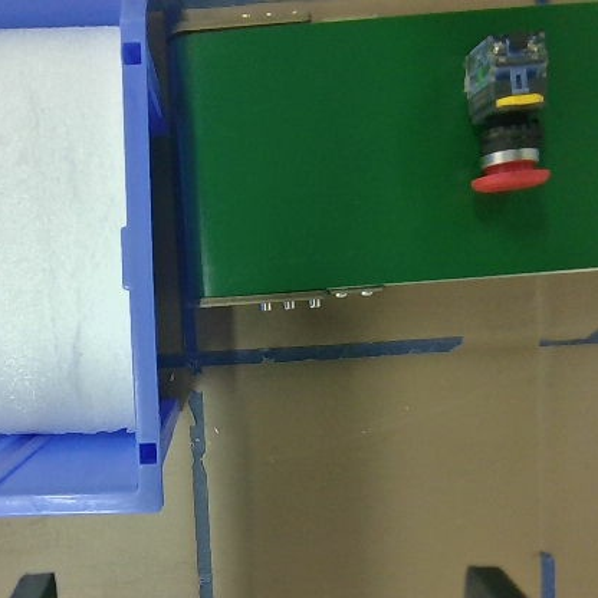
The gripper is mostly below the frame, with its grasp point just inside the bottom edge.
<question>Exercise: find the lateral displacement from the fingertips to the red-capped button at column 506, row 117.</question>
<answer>Something like 15 centimeters to the right.</answer>
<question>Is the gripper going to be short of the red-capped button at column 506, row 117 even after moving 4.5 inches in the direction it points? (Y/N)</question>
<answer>Y</answer>
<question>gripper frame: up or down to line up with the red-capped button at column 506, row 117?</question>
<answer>It's up.</answer>
